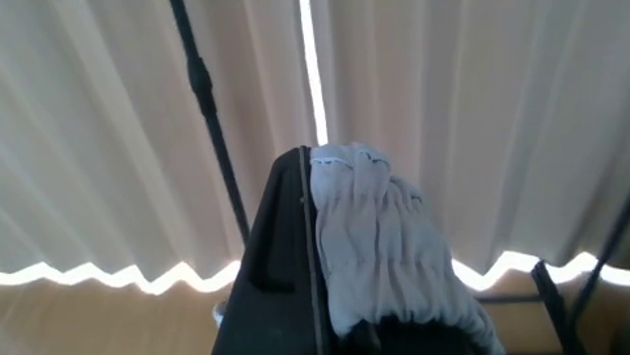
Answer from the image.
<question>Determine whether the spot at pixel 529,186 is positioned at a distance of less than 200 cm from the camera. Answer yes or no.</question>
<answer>yes</answer>
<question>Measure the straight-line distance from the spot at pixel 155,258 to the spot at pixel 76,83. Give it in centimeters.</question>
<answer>63.4</answer>
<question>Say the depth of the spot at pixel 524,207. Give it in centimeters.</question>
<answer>114.6</answer>
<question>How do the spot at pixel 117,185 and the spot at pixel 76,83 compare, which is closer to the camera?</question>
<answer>spot at pixel 76,83</answer>
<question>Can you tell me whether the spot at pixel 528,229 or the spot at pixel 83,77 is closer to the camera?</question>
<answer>spot at pixel 83,77</answer>
